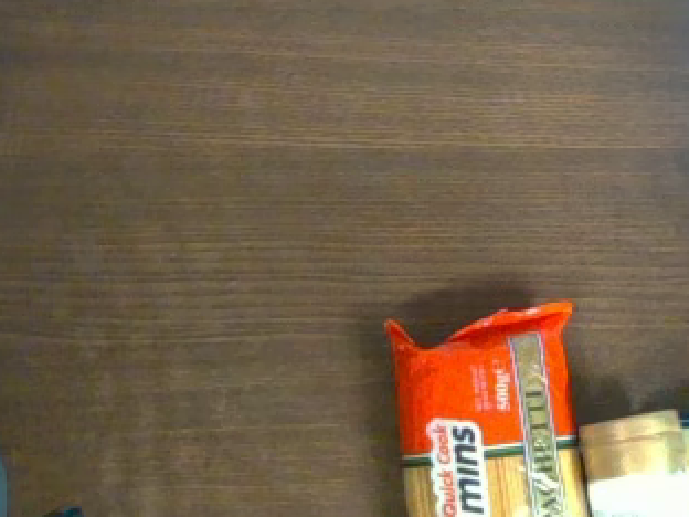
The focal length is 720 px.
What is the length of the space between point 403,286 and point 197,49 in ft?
0.59

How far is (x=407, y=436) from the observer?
330mm

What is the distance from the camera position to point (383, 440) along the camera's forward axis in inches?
14.07

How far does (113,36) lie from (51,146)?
0.07 meters

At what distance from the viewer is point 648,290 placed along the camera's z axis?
14.55 inches

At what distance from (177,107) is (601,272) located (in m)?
0.25

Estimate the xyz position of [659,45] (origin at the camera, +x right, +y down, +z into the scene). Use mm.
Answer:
(189, -129, 412)

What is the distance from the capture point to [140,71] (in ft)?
1.40

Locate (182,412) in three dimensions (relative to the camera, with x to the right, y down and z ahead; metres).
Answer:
(-0.079, 0.077, 0.369)

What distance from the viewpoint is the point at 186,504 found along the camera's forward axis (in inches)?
13.99

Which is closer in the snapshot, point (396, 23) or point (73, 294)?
point (73, 294)

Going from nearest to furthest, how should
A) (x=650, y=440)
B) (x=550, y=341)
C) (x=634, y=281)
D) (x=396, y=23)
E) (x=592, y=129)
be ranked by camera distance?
(x=650, y=440) < (x=550, y=341) < (x=634, y=281) < (x=592, y=129) < (x=396, y=23)

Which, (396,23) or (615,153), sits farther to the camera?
(396,23)

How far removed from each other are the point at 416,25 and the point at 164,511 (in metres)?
0.30

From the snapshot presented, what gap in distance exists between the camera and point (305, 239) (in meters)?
0.39

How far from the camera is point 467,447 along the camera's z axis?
1.036ft

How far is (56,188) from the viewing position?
40.9 cm

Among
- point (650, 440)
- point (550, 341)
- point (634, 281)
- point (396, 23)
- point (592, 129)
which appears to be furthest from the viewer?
point (396, 23)

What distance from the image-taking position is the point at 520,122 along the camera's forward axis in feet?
1.32

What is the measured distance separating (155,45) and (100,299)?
5.87 inches

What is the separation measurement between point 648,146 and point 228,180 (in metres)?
0.24

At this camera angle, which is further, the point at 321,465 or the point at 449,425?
the point at 321,465

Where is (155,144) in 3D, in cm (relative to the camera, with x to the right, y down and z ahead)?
(-10.0, -6.1, 41.4)
